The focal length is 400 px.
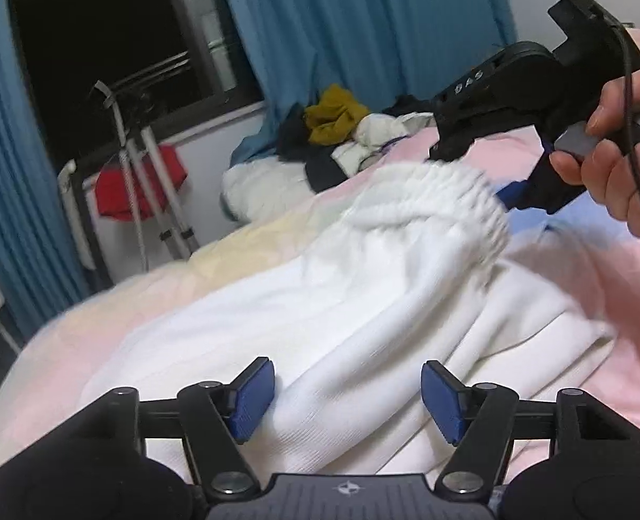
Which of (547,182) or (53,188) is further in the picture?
(53,188)

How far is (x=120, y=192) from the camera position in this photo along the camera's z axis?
1302 mm

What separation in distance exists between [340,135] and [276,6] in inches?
26.85

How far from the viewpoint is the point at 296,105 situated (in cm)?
142.2

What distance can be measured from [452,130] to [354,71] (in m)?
1.514

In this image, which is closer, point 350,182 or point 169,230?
point 350,182

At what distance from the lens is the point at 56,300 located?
4.783ft

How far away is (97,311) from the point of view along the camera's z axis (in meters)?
0.516

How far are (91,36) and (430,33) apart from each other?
5.107 feet

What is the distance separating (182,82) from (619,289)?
1785mm

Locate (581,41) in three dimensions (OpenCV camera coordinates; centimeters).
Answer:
(13.4, -11.6, 14.9)

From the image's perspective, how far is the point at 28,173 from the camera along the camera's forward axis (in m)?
1.292

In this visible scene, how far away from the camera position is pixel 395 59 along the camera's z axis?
1.565 metres

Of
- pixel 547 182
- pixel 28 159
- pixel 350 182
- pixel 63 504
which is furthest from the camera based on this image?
pixel 28 159

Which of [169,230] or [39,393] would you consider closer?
[39,393]

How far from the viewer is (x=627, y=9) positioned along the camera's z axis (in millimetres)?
968

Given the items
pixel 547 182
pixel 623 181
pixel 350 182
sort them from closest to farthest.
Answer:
pixel 623 181
pixel 547 182
pixel 350 182

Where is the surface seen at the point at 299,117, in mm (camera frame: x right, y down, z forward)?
(-80, -511, 1357)

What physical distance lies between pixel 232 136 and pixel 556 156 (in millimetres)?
1520

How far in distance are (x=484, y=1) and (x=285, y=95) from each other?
114.5cm

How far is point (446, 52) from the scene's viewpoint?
5.199 ft

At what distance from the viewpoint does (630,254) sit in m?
0.256

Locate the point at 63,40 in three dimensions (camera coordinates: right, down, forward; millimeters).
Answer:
(-1202, -999, 1317)
